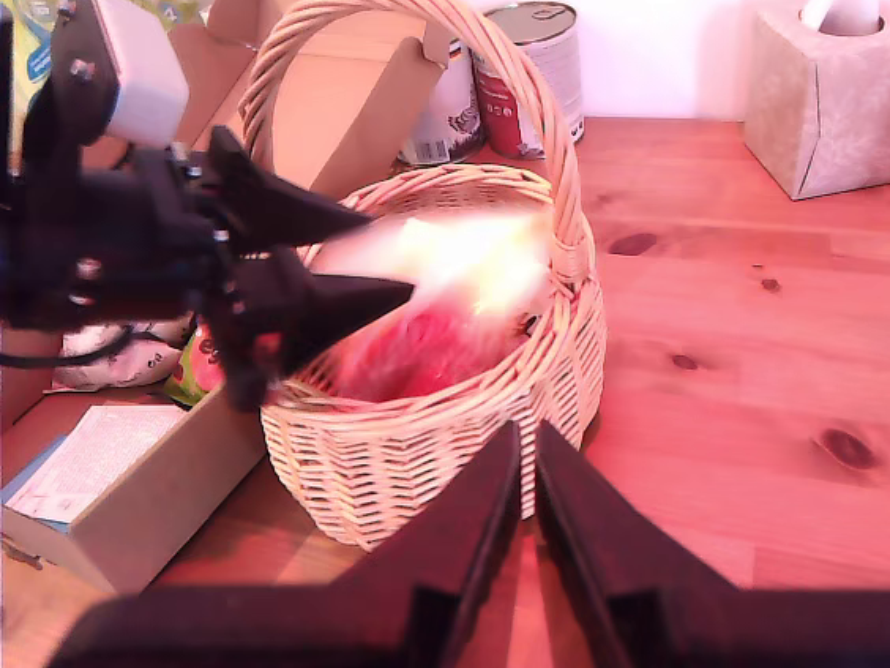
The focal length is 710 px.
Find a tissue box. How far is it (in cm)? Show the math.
Location: (835, 101)
Opposite edges: (822, 194), (846, 37)
Size in pixels = √((846 − 822)² + (194 − 37)²) = 159 px
Actual size ≈ 12.2 cm
Distance from the camera = focal length × actual size / size in pixels = 710 × 12.2 / 159 = 54.5 cm
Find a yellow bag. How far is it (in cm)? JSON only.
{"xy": [450, 250], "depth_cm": 41.3}
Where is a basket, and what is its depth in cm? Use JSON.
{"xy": [426, 463], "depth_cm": 32.3}
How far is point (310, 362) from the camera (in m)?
0.307
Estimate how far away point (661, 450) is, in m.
0.413
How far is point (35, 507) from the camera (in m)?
0.431
